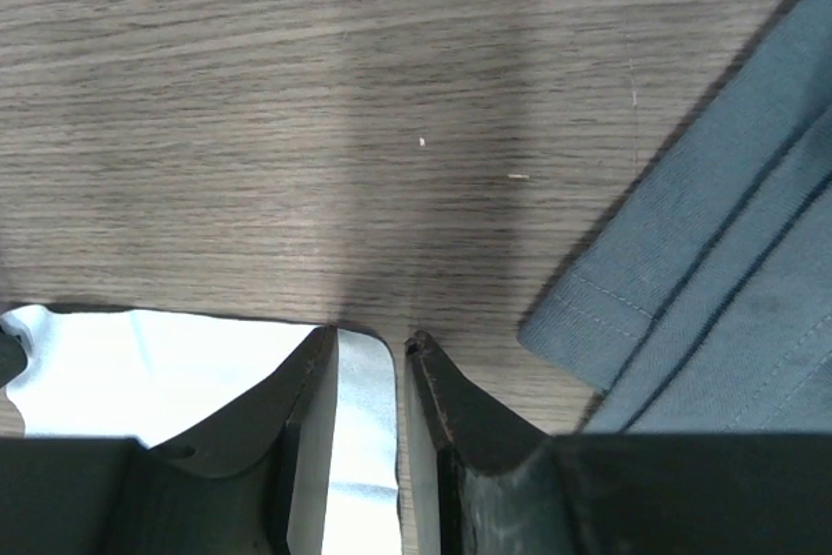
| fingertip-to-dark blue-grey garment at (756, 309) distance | 0.085 m |
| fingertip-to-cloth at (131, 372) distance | 0.081 m |
